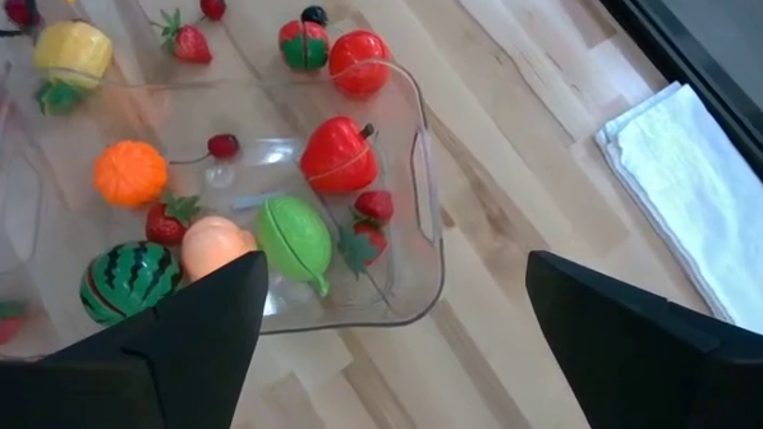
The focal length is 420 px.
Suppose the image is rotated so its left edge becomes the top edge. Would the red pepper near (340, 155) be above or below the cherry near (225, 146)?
below
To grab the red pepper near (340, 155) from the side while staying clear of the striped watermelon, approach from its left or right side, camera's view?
right
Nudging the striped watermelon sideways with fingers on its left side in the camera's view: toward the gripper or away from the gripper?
toward the gripper
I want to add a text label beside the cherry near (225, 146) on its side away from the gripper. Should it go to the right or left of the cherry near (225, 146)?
left
